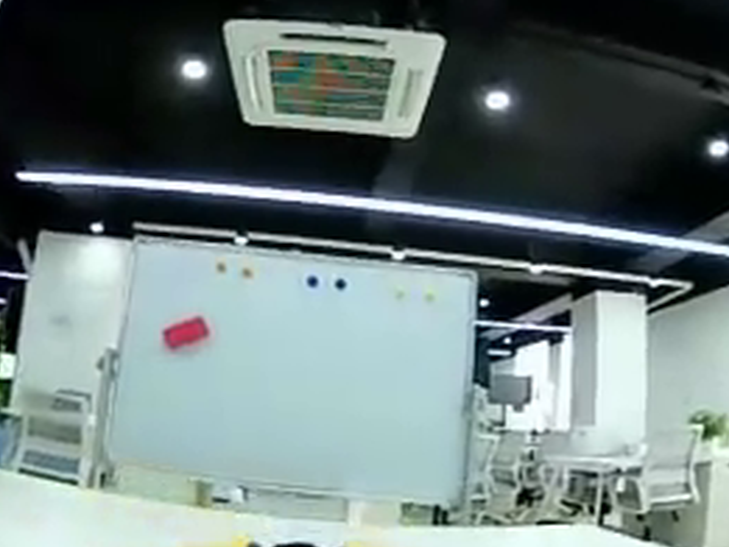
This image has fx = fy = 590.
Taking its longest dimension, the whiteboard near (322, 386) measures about 2.9 feet.
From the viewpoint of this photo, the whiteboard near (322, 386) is 4.6 feet away.
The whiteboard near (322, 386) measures 1.9 feet across.
